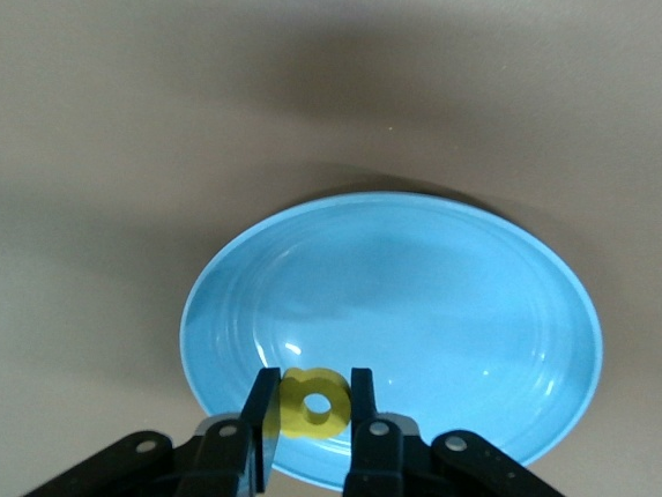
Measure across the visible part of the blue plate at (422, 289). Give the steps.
Actual span ≈ 18.2 cm
Edges: (194, 285), (601, 349)
Span in the image = √((601 - 194)² + (349 - 285)²) = 412 px
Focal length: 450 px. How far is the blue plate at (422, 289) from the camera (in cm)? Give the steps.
Distance = focal length · actual span / span in the image = 450 · 18.2 / 412 = 19.9 cm
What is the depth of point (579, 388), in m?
0.214
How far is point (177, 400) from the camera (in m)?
0.274
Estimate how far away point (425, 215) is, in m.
0.193
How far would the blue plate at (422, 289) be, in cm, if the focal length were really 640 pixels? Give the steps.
Distance = focal length · actual span / span in the image = 640 · 18.2 / 412 = 28.3 cm
